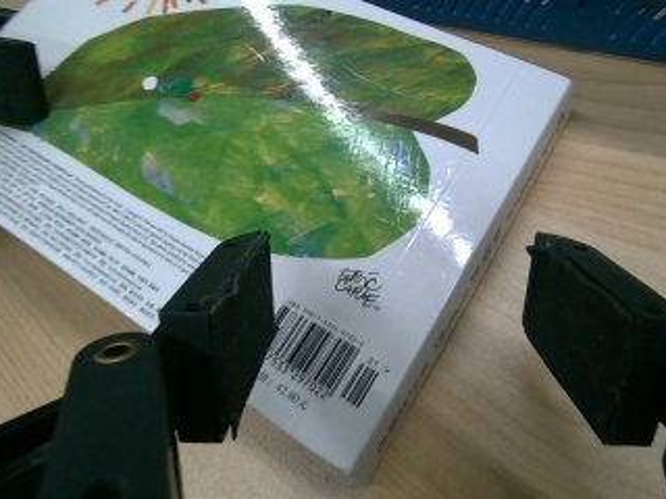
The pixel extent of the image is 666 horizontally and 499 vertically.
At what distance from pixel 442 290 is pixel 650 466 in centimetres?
5.8

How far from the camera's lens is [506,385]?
0.360 feet

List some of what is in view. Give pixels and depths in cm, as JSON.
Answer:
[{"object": "book", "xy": [267, 156], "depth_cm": 12.9}]

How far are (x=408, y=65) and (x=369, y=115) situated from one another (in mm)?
22

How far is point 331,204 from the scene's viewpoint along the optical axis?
0.382ft

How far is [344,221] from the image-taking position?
0.113 metres

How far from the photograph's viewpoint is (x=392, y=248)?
4.20 inches

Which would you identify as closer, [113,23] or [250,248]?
[250,248]

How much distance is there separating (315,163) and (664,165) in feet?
0.337

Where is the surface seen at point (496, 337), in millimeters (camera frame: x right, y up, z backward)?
(43, -23, -117)

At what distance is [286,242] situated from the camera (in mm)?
114

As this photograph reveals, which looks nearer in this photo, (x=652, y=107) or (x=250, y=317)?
(x=250, y=317)

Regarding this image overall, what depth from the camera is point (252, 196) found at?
0.407 feet

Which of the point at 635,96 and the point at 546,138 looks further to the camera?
the point at 635,96

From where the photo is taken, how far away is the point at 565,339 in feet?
0.253

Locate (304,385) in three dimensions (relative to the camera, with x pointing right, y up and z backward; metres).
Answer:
(-0.006, -0.029, -0.098)

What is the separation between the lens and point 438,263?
0.336ft

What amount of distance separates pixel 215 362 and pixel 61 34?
0.157m
